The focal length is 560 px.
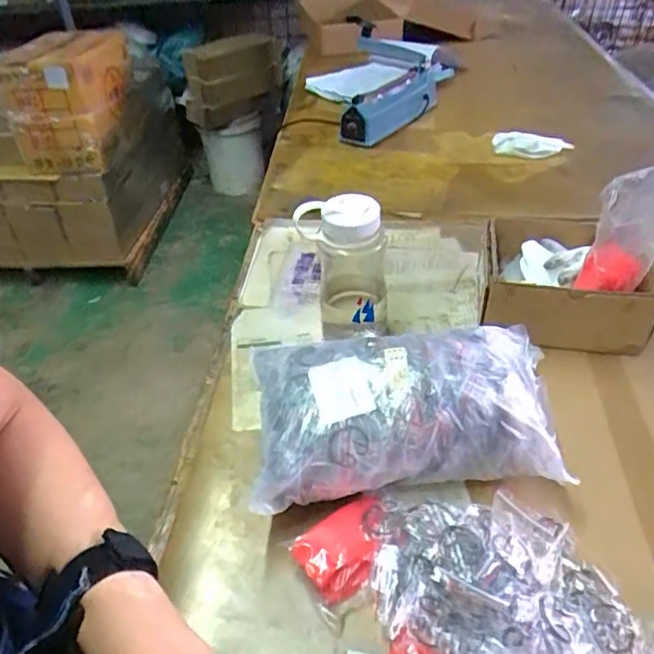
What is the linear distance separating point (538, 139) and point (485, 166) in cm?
12.6

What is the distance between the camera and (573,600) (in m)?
0.471

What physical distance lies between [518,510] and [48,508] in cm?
40.8

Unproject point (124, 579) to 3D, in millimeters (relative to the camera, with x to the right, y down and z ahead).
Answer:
(-113, 141, 312)

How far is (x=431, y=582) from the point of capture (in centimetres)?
46.1

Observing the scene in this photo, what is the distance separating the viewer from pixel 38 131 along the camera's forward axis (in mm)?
1861

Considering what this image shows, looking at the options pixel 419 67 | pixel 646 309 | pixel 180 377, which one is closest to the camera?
pixel 646 309

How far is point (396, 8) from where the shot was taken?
169.1 centimetres

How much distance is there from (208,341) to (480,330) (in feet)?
5.126

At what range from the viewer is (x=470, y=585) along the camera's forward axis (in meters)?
0.457

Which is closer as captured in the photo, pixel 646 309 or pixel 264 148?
pixel 646 309

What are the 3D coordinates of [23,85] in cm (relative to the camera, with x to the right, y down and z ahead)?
(-95.7, -76.0, 176.4)

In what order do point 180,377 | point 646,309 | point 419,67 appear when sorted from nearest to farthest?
point 646,309, point 419,67, point 180,377

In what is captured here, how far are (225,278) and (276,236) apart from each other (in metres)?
1.391

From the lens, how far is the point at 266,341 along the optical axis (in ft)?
2.417

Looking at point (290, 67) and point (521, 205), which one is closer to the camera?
point (521, 205)

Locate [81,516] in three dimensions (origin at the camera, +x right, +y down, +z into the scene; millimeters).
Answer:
(-146, 113, 333)

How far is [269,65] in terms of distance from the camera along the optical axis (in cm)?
232.2

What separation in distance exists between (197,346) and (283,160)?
1.043 m

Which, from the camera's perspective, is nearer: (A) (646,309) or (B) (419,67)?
(A) (646,309)

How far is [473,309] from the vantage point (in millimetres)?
772

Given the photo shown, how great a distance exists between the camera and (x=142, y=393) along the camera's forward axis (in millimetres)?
1978

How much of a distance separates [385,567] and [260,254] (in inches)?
21.66
